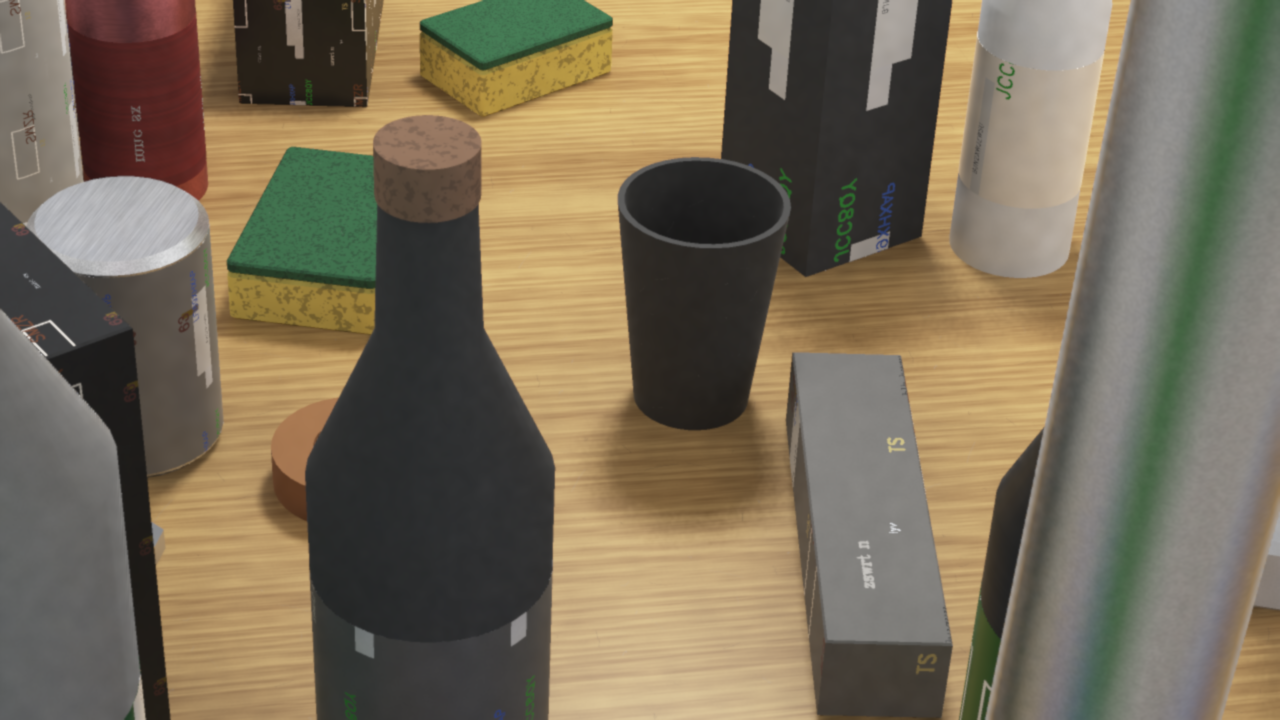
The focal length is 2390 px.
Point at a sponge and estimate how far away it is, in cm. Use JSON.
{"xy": [514, 50], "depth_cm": 127.0}
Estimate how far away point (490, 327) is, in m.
1.12
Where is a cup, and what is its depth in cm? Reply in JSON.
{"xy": [698, 286], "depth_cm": 100.5}
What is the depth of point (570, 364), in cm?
109.7
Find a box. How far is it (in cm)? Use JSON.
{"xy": [865, 539], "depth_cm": 94.2}
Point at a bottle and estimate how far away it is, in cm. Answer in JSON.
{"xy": [430, 473], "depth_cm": 69.1}
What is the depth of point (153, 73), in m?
1.14
